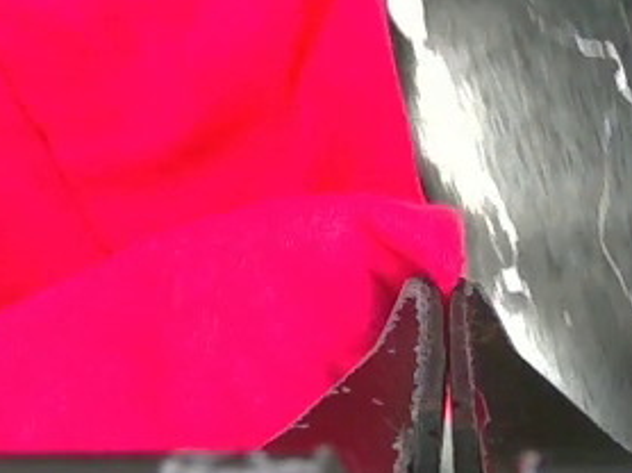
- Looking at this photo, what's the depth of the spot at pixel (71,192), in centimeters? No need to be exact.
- ~27 cm
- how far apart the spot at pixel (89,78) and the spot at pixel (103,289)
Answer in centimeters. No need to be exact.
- ~7 cm
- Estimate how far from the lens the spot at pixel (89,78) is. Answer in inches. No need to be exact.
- ~10 in
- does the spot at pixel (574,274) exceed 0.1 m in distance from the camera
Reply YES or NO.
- YES
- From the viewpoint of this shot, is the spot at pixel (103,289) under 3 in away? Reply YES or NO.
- NO
